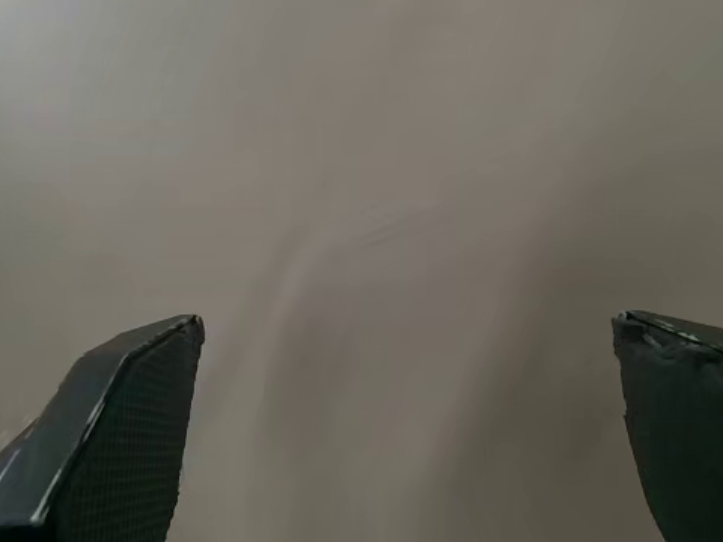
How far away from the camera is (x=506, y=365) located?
0.363ft

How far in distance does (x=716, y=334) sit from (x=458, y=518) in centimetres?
5.0

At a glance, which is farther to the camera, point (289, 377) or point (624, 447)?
point (289, 377)

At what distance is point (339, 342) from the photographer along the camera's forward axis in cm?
12.5

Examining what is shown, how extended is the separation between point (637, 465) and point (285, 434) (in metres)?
0.07

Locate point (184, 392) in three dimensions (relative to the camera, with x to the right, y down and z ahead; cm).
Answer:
(-2.7, 1.9, 9.1)

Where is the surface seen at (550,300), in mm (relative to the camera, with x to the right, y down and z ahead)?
(36, 6, 113)

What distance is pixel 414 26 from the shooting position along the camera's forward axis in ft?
0.51

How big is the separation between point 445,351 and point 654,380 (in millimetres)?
41

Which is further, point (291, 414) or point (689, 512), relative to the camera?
point (291, 414)

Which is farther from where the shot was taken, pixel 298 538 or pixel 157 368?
pixel 298 538

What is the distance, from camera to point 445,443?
108 millimetres

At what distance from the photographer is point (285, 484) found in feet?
0.38

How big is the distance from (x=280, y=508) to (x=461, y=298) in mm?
54

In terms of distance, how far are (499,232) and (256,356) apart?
2.28 inches

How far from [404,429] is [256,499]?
0.106ft

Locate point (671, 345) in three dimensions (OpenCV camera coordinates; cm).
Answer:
(4.2, 1.0, 8.1)

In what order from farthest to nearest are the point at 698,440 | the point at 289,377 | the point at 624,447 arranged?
the point at 289,377, the point at 624,447, the point at 698,440

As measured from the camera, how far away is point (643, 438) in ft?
0.28

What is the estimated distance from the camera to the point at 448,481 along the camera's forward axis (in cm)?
10.4

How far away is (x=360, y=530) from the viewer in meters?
0.11

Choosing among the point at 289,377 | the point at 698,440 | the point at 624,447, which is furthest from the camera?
the point at 289,377

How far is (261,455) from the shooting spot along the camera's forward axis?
0.391 feet
